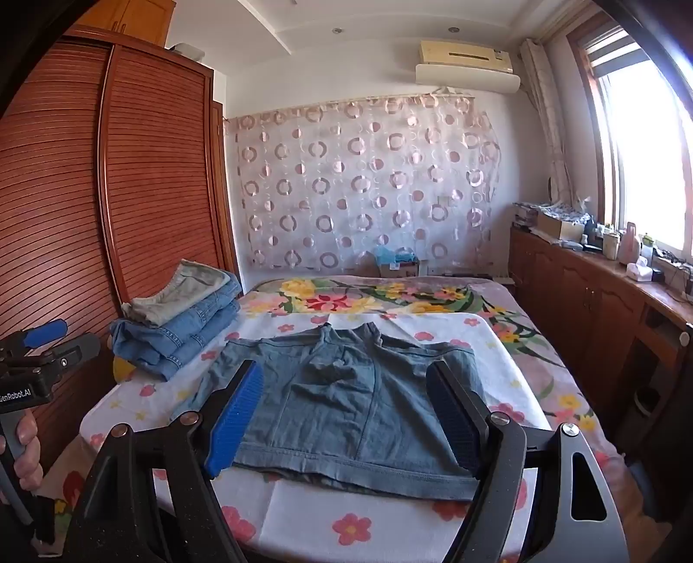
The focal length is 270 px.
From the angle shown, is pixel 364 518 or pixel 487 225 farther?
pixel 487 225

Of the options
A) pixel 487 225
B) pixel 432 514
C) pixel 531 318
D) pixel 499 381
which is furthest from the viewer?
pixel 487 225

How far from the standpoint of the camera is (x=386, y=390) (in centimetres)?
26.8

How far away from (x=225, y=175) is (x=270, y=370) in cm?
232.4

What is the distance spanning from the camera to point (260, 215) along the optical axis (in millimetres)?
2193

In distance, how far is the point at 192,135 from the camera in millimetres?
1074

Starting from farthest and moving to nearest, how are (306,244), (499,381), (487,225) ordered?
1. (306,244)
2. (487,225)
3. (499,381)

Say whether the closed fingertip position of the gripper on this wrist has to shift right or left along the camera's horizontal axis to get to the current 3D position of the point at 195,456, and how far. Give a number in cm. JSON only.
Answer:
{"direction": "left", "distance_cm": 3.9}

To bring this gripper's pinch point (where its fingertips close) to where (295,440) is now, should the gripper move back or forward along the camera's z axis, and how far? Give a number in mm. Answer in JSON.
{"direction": "forward", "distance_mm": 85}

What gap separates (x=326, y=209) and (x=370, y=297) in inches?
42.99

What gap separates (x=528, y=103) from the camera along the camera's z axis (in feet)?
4.49

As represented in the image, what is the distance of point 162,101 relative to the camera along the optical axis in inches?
31.45

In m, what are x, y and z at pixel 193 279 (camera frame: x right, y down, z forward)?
(-0.278, -0.038, 0.458)

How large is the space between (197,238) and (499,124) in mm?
2208

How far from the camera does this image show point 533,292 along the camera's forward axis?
1531 mm

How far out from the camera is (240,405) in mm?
84

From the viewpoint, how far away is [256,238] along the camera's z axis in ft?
7.46

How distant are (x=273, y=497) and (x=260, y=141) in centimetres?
241.0

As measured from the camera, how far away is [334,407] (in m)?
0.25

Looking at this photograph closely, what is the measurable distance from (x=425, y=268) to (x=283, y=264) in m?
1.17

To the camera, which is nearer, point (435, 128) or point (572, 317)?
point (572, 317)

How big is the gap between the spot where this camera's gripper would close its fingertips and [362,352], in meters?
0.21

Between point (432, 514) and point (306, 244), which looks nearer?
point (432, 514)

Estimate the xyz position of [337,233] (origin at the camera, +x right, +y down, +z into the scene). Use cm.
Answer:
(-4.0, -52.4, 211.8)

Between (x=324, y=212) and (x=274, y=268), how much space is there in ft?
2.16

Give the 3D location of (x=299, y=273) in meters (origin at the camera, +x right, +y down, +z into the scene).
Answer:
(-0.365, -0.226, 2.297)

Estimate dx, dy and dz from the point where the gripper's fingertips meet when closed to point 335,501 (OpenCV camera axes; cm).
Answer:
(-0.7, 10.9, 3.0)
